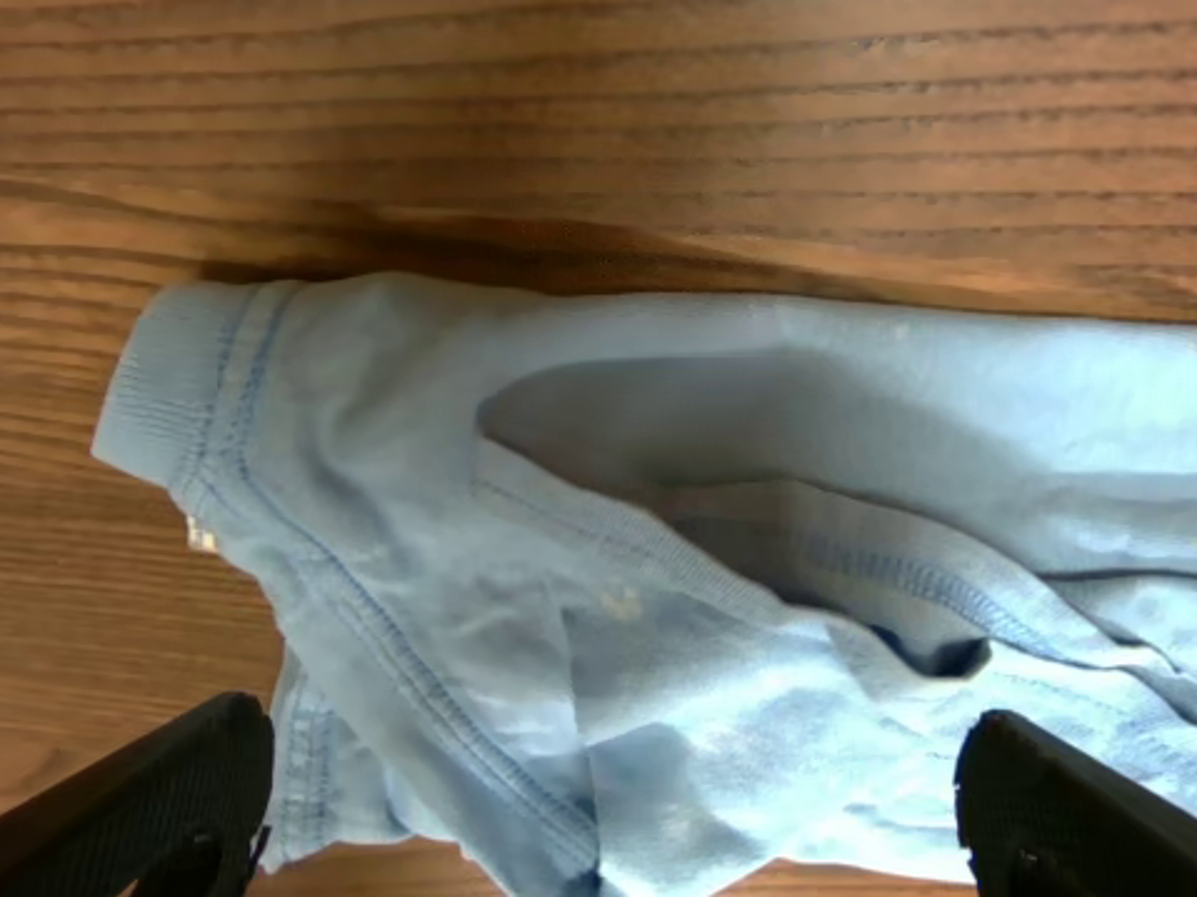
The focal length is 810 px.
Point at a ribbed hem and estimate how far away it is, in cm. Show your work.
Position in the image: (153, 426)
Edge pixels: (136, 475), (200, 283)
Span in pixels = √((200 − 136)² + (475 − 283)²) = 202 px
Real span ≈ 3.8 cm
Distance from the camera = focal length × real span / span in pixels = 810 × 3.8 / 202 = 15.2 cm
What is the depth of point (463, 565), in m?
0.17
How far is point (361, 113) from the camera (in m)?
0.15
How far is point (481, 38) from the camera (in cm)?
14.4
